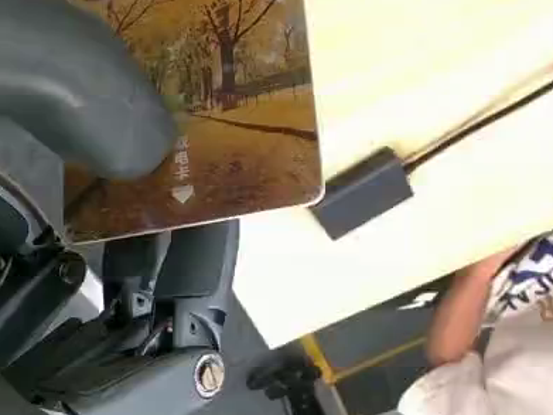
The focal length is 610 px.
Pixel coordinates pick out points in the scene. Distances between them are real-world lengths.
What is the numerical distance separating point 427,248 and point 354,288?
0.071 m

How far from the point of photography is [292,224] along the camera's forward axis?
465 mm

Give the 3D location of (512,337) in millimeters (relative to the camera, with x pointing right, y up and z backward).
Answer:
(305, -173, -863)

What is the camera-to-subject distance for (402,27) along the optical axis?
0.375m

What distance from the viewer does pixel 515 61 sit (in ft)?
1.395

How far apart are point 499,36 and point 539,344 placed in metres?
0.536

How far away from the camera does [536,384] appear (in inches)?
31.87

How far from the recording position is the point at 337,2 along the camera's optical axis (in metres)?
0.346

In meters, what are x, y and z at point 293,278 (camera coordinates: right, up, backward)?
(0.012, -0.059, -0.520)

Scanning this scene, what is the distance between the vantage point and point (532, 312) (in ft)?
2.812

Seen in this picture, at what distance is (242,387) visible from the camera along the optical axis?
2.254 meters

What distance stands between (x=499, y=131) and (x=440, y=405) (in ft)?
1.847

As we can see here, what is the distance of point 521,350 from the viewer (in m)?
0.841

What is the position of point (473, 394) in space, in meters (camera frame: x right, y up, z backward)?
(0.264, -0.258, -0.886)

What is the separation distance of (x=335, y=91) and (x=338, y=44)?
3.2 cm

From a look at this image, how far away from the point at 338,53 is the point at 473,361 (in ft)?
2.210

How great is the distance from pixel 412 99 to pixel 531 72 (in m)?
0.084

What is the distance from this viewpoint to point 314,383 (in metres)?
2.279
